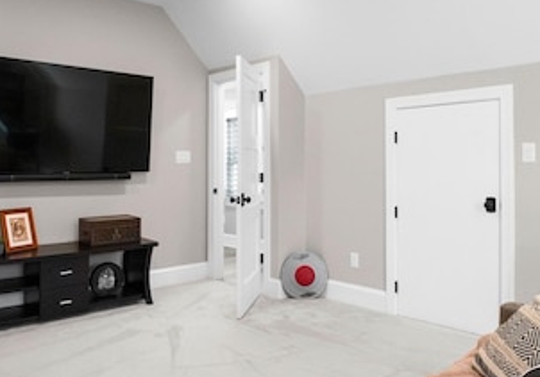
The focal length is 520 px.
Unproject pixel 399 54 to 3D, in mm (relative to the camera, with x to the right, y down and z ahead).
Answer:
(1037, -1084, 4096)

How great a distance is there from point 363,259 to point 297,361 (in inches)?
59.4

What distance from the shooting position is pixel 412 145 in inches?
168

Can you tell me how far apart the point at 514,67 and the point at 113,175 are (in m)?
3.52

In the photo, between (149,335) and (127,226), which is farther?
(127,226)

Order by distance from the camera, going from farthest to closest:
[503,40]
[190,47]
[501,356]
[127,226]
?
[190,47]
[127,226]
[503,40]
[501,356]

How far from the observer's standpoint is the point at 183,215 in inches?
216

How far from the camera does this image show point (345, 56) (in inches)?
174

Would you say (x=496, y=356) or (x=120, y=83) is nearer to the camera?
(x=496, y=356)

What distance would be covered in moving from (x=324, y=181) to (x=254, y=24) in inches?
63.7

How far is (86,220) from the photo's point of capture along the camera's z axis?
14.8 feet

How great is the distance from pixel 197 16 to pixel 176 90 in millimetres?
802

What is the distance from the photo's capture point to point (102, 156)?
15.6ft

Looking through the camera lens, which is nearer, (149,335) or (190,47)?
(149,335)

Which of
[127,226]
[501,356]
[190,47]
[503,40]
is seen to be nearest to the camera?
[501,356]

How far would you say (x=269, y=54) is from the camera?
493 centimetres

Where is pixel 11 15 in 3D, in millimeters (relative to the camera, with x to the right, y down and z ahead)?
(-2193, -1477, 4285)

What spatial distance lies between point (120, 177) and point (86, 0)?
168cm

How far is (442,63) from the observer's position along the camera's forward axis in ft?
12.9

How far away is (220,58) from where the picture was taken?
211 inches

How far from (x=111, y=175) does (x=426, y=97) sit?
2.91 m

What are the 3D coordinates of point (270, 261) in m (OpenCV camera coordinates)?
(0.00, 0.69, 5.07)

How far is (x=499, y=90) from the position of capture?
3.70 m
